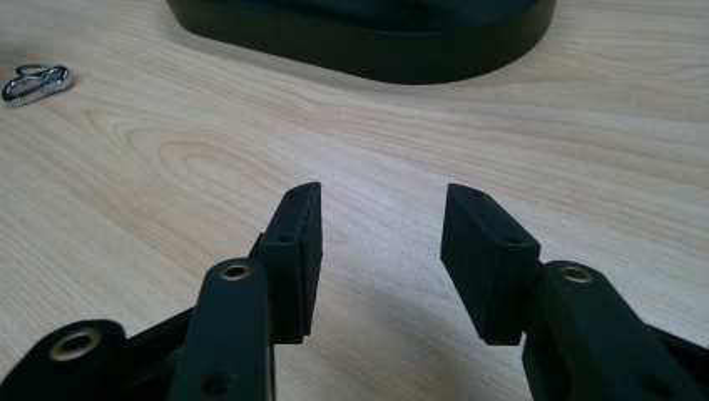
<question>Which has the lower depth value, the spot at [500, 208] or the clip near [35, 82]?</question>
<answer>the spot at [500, 208]</answer>
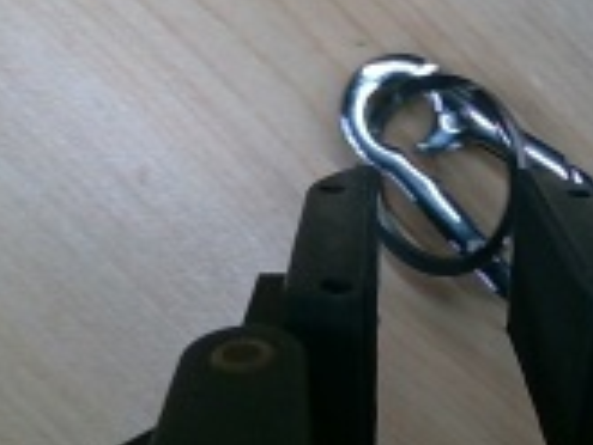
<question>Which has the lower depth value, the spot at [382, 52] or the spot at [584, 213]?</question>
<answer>the spot at [584, 213]</answer>
